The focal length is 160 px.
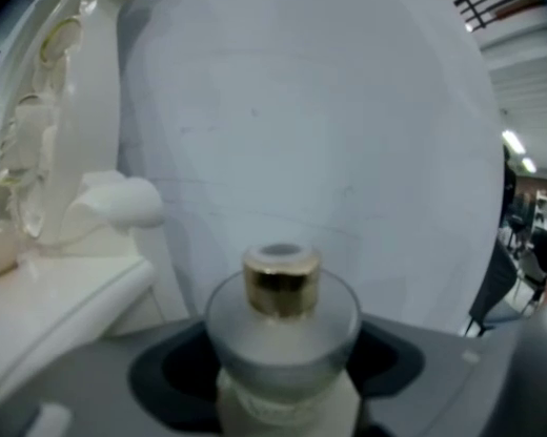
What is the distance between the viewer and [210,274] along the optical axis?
124 mm

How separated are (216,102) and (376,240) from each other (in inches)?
6.85

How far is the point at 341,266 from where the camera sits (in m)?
0.13

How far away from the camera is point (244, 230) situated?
120 mm

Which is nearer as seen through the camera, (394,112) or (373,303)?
(394,112)

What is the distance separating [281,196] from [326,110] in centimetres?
7.6

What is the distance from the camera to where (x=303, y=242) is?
12.4 cm

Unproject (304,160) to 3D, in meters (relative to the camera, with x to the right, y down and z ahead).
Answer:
(0.023, -0.043, 0.114)

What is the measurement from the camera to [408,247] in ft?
0.43

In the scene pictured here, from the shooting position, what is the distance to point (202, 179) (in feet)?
0.37

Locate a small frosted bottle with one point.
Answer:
[279, 331]

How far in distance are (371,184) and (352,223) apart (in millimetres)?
37

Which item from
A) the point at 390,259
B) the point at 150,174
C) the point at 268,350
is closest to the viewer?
the point at 268,350

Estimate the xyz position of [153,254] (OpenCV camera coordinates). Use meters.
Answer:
(-0.066, 0.018, 0.074)

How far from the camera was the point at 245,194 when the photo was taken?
116 mm

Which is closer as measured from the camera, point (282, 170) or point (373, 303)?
point (282, 170)

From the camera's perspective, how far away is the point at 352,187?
0.392 ft

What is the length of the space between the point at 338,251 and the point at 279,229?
5.5 centimetres
